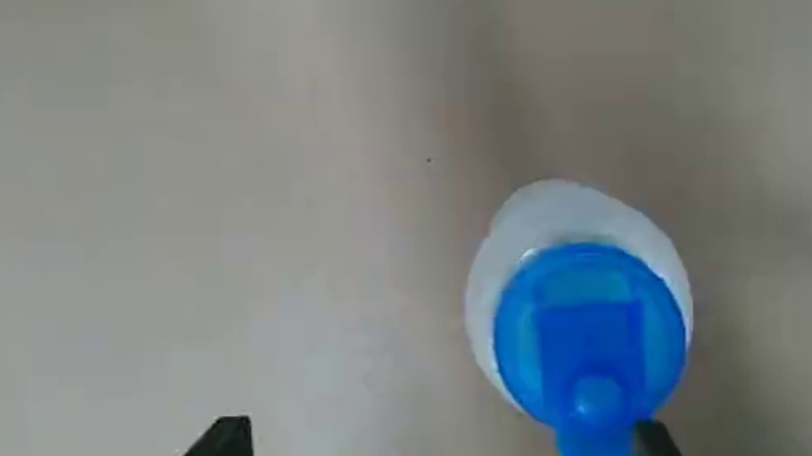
(1) Does the ray from the fingers go within 3 centimeters of the blue cap at (589, 331)?
Solution: no
(2) How far ahead of your fingertips is the blue cap at (589, 331), counting only the way the gripper faces? (Unit: centimeters) No need to be exact.
Solution: approx. 5 centimeters
